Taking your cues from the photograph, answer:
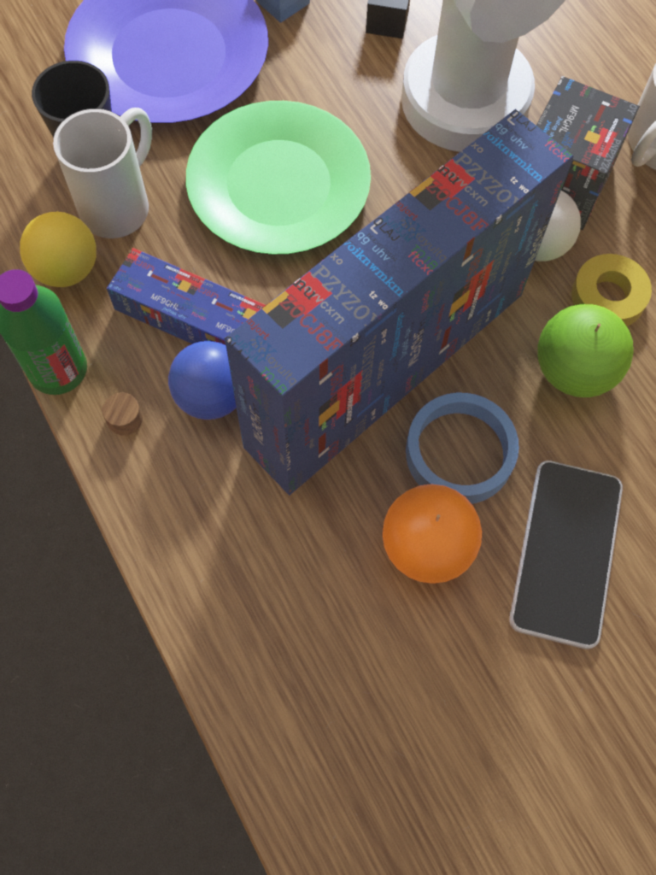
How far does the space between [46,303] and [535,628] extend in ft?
1.532

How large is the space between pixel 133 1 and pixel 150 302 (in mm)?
378

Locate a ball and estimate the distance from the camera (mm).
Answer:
[58,249], 878 mm

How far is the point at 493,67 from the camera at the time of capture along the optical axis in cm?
92.6

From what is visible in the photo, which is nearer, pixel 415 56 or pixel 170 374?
pixel 170 374

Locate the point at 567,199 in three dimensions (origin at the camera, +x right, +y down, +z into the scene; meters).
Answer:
(0.214, -0.213, 0.904)

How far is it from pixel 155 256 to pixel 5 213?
0.501 feet

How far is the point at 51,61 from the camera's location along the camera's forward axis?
1.032m

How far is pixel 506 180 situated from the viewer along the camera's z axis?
73.7 centimetres

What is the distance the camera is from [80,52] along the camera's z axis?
1.018 m

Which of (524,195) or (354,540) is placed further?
(354,540)

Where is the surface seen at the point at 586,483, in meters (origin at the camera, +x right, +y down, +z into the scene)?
(0.220, 0.039, 0.859)

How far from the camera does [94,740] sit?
4.666 ft

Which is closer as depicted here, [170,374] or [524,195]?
[524,195]

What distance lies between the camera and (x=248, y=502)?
0.857 meters

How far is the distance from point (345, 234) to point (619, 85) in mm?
335

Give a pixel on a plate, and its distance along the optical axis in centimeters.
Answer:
(170, 52), 103.4 centimeters

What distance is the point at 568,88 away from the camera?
91.7 centimetres

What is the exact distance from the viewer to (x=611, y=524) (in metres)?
0.845
